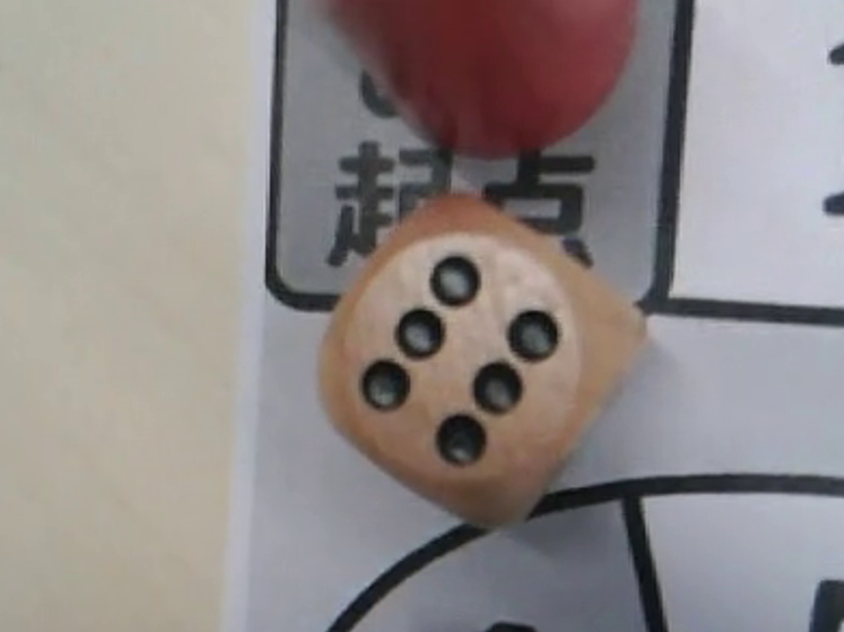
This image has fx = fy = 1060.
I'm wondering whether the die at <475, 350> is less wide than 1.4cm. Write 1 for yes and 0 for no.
0
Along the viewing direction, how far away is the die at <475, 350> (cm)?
11.0cm
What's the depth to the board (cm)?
13.3cm
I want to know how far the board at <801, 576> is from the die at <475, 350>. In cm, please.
5.4cm
